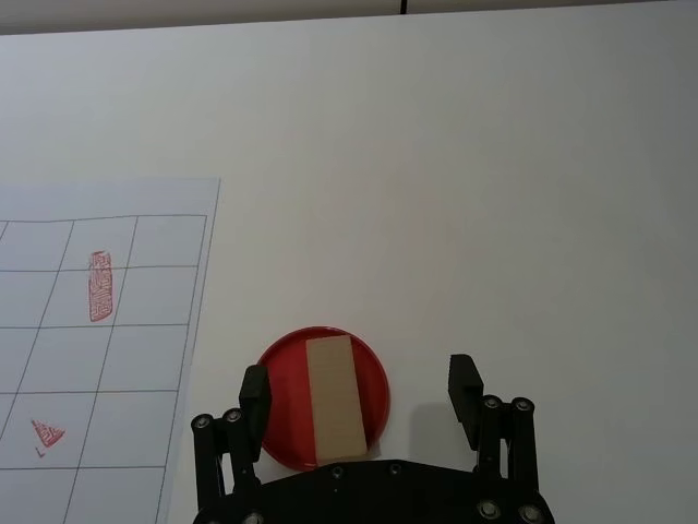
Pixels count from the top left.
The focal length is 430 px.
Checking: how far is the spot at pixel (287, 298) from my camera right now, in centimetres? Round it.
around 24 centimetres
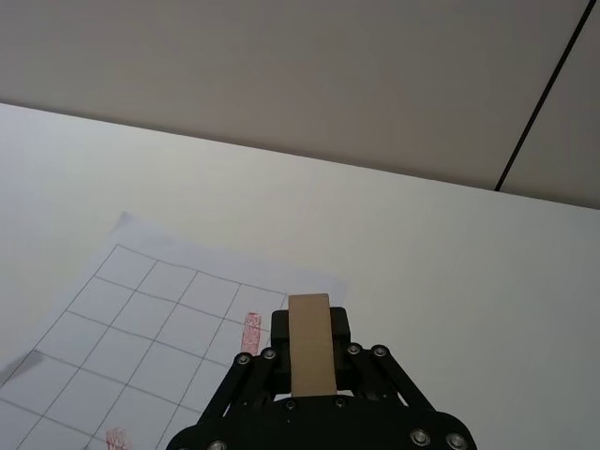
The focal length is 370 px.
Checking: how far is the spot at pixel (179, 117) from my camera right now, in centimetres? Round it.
around 42 centimetres
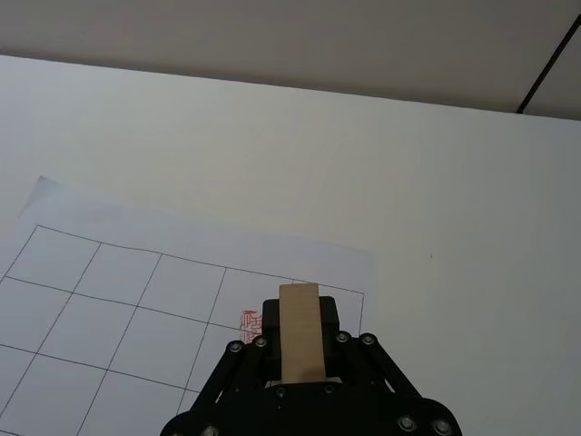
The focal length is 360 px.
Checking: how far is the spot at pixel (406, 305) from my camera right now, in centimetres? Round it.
around 20 centimetres
